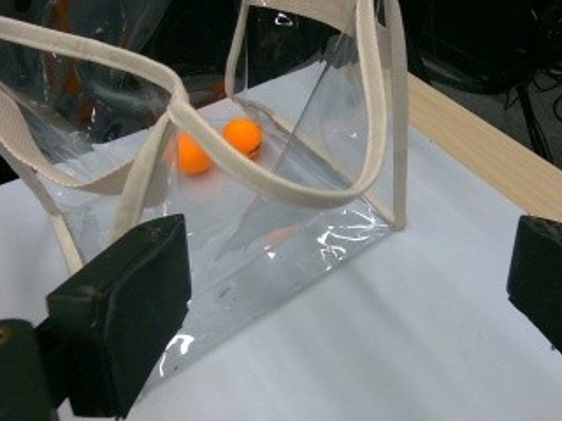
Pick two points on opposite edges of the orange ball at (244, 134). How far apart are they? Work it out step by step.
Actual size ≈ 4.2 cm
Endpoints: (231, 121), (258, 148)
Size in pixels = √((258 - 231)² + (148 - 121)²) = 38 px
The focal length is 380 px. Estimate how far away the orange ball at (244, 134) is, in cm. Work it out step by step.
Depth = focal length · actual size / size in pixels = 380 · 4.2 / 38 = 42.0 cm
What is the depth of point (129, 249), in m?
0.072
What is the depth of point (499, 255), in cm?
31.7
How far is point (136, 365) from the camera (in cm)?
6.8
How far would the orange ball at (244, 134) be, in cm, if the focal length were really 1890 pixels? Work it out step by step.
Depth = focal length · actual size / size in pixels = 1890 · 4.2 / 38 = 208.9 cm
